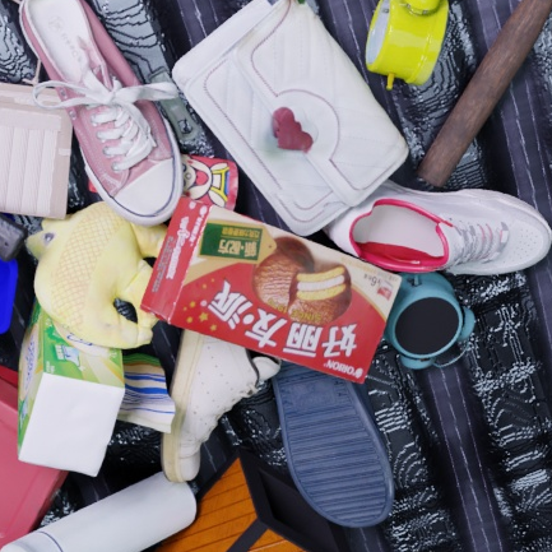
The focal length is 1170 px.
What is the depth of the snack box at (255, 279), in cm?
108.9
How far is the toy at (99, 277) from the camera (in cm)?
110.6
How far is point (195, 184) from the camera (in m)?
1.087
